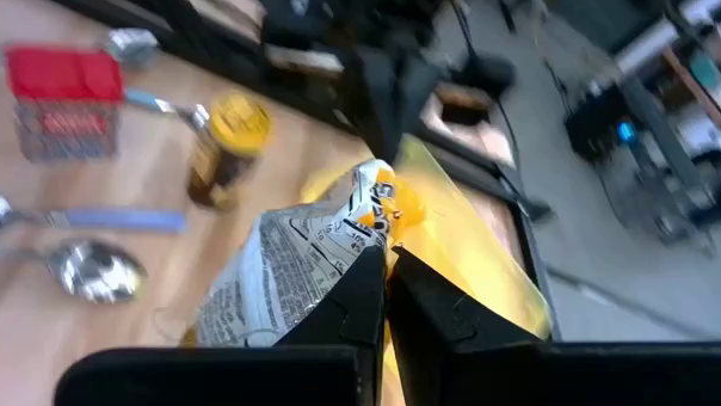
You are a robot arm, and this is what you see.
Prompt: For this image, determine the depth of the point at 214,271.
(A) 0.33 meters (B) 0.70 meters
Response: A

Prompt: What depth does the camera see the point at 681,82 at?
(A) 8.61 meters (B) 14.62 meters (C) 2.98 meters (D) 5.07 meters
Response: C

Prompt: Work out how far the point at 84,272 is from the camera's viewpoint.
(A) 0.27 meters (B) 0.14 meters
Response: A

